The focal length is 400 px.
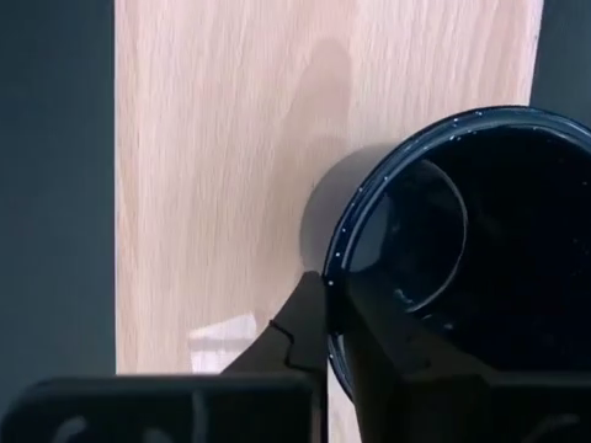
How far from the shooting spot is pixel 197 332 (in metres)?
0.200

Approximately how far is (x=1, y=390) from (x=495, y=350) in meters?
0.237

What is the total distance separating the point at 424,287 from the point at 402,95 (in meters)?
0.093

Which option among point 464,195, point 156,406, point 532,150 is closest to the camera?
point 156,406

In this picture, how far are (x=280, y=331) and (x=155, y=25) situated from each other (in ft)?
0.526

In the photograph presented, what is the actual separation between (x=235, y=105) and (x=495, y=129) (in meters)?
0.117

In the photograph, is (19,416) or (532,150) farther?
(532,150)

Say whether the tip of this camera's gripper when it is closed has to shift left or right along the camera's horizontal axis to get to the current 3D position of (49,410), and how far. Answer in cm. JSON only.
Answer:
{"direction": "left", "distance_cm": 3.2}

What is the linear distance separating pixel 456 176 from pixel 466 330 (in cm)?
6.4

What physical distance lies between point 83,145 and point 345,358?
0.540ft

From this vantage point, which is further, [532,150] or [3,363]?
[3,363]

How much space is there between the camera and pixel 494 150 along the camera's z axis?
141mm

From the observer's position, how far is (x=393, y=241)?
179 mm

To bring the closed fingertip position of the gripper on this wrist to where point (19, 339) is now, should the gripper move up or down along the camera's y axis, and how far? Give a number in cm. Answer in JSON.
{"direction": "down", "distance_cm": 4.0}

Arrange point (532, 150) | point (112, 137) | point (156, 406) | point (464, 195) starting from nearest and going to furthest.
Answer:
1. point (156, 406)
2. point (532, 150)
3. point (464, 195)
4. point (112, 137)

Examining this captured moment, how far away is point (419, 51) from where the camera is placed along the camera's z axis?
19.2 cm

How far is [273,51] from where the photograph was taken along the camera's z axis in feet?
0.602

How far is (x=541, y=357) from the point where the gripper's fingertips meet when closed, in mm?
82

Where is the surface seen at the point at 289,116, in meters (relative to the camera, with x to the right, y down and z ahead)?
(-0.003, -0.050, 0.189)

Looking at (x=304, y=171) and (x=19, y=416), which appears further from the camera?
(x=304, y=171)

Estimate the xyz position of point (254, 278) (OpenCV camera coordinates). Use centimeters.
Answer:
(-2.1, 2.9, 19.9)

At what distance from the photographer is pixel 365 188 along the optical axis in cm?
10.1

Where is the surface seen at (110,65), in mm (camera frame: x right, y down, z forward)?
(-87, -73, 186)

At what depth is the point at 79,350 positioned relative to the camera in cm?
20.4

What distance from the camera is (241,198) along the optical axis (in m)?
0.192

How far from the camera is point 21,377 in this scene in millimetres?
203

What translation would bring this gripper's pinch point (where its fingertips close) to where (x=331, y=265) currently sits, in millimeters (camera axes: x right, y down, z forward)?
(-1, -9, -7)
